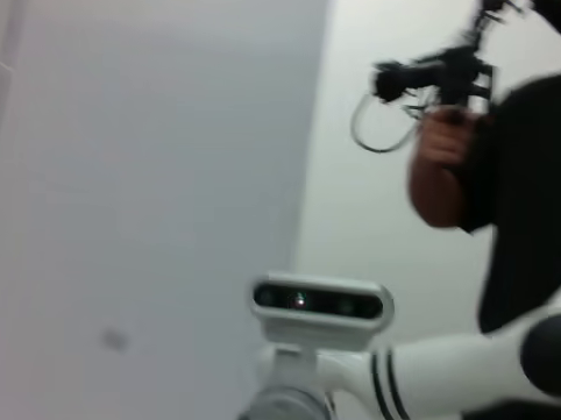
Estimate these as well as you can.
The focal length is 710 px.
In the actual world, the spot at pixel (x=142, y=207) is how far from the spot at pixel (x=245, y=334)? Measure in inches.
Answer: ~8.0 in
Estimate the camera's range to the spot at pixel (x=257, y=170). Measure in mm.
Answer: 880 mm or so.
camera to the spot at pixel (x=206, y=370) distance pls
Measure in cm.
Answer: I'd say 84.6 cm.
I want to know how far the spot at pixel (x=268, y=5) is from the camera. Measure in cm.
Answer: Roughly 91.4 cm from the viewpoint.
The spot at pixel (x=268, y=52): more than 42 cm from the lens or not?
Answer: Yep
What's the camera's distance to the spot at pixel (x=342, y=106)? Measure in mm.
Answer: Estimated at 2065 mm.
